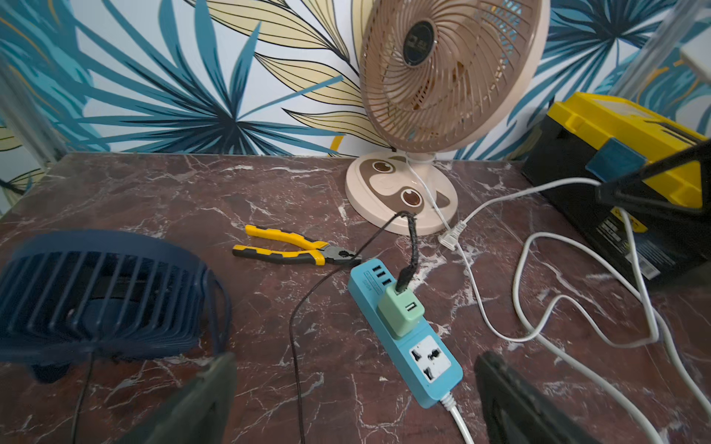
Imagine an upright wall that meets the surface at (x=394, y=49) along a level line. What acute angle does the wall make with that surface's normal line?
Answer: Approx. 89 deg
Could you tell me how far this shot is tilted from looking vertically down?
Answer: Approx. 45 deg
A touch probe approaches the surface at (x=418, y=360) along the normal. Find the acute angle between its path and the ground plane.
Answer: Approx. 89 deg
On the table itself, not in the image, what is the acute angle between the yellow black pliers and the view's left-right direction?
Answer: Approx. 6 deg
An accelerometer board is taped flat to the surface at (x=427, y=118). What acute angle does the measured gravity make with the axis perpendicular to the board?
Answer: Approx. 63 deg
